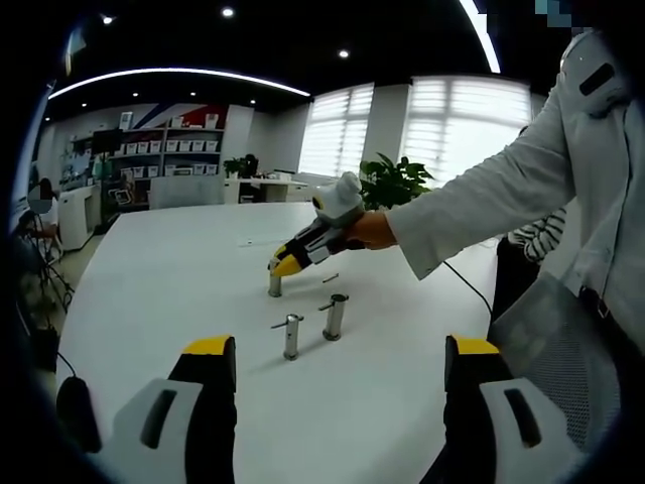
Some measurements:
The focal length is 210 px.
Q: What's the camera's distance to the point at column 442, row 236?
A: 0.300 m
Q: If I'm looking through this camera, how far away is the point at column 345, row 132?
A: 3.338 m
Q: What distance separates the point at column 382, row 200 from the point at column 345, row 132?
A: 3.008 m
